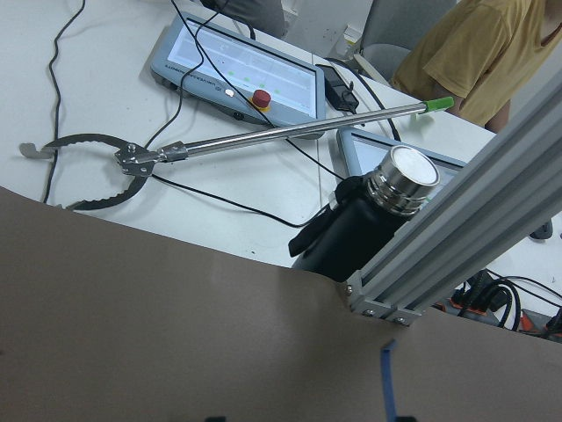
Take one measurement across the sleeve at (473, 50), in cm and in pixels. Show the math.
Real span ≈ 14.6 cm
Edges: (451, 33), (491, 65)
Span in the image = √((491 - 451)² + (65 - 33)²) = 51 px
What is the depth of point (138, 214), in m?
0.474
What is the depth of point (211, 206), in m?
0.528
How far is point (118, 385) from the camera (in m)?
0.259
